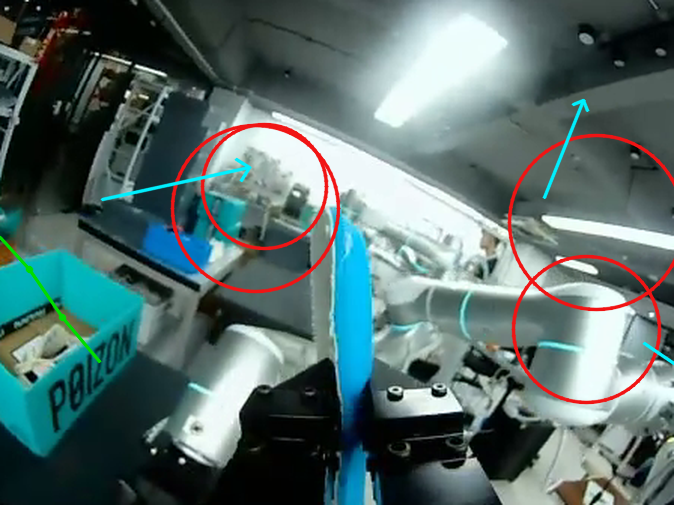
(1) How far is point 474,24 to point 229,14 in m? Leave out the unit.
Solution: 4.02
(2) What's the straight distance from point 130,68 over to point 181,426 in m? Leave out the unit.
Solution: 5.26
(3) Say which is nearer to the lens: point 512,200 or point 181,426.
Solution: point 181,426
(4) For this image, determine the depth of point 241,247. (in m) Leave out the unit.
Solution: 2.25
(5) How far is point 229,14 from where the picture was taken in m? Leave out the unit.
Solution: 3.53
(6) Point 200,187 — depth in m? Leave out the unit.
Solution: 1.90
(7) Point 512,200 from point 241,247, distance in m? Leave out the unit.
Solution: 5.84
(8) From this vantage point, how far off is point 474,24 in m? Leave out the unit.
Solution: 1.25
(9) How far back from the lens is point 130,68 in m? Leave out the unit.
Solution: 3.45
